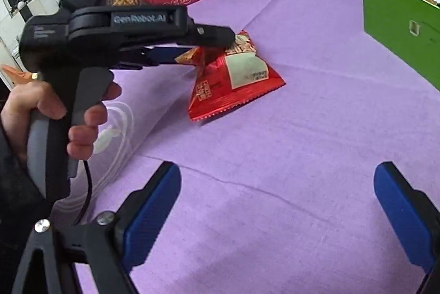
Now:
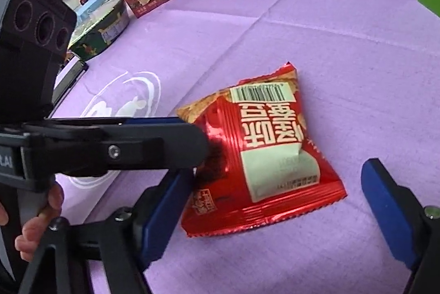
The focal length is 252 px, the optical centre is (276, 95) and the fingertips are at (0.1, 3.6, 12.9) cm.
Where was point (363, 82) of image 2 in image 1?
[313, 109]
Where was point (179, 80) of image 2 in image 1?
[149, 109]
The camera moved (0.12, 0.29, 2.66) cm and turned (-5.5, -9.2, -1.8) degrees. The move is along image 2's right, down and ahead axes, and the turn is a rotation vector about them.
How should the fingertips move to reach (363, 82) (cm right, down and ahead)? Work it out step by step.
In image 1: (313, 109)
Lens distortion: small
Without the rotation = (313, 109) rotated by (5.5, 9.2, 1.8) degrees = (356, 87)
Shift in x = 356 - 363 = -7 px, too small to triangulate
Depth by eye ~ 16.0 cm
Right of the camera ~ 5.8 cm
Down from the camera ~ -0.8 cm
Offset = (right, down, depth) - fingertips = (5.8, -0.8, 16.0) - (0.1, 3.6, 12.9) = (5.7, -4.4, 3.1) cm
Is that point where the fingertips would close? no
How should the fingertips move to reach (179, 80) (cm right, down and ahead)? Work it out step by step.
In image 1: (149, 109)
Lens distortion: too large to triangulate
Depth by eye ~ 22.5 cm
Right of the camera ~ -9.1 cm
Down from the camera ~ -1.4 cm
Offset = (right, down, depth) - fingertips = (-9.1, -1.4, 22.5) - (0.1, 3.6, 12.9) = (-9.2, -5.0, 9.6) cm
Is that point where the fingertips would close? no
